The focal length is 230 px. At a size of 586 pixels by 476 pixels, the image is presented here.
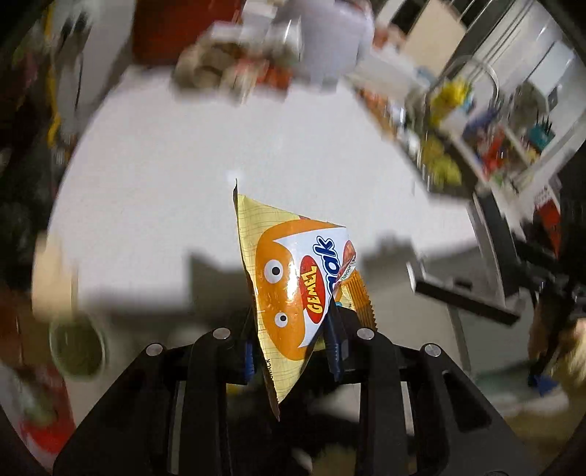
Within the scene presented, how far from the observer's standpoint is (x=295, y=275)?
88 mm

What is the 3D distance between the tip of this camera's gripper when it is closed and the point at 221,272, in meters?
0.066

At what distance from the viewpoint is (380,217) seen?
0.874ft

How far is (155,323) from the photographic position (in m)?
0.129

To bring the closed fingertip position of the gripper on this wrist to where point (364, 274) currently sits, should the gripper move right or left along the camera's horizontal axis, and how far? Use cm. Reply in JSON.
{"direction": "right", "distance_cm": 6.9}

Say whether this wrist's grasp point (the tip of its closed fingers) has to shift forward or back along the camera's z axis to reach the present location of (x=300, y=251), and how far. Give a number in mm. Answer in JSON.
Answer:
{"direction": "back", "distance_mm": 39}

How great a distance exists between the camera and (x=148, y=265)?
144 millimetres

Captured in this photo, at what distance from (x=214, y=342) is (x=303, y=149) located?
0.841 ft

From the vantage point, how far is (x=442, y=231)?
0.321 metres

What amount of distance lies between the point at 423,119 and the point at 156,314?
838 mm

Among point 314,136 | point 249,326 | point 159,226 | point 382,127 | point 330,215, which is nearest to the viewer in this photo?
point 249,326

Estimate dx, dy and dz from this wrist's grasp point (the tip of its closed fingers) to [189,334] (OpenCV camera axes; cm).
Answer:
(-7.3, 3.2, 0.4)

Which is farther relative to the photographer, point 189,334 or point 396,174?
point 396,174

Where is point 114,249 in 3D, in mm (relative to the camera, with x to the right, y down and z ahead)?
(-143, 9, 136)

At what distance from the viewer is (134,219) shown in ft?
0.505

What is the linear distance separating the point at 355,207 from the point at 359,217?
0.048 feet

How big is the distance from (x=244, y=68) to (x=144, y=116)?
0.558ft

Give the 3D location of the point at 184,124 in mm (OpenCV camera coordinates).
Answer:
(-133, -138, 223)

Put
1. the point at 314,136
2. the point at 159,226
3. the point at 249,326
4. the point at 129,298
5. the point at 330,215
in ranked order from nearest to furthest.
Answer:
the point at 249,326
the point at 129,298
the point at 159,226
the point at 330,215
the point at 314,136

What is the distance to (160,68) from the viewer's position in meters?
0.249

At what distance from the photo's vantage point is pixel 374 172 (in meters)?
0.312

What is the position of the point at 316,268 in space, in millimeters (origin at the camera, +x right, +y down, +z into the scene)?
(9, 13, 95)

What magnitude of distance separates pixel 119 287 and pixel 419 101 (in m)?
0.879

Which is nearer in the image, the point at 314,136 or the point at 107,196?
the point at 107,196

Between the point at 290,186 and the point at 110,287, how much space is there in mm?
194

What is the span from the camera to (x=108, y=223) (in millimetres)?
142

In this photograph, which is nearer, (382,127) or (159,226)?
(159,226)
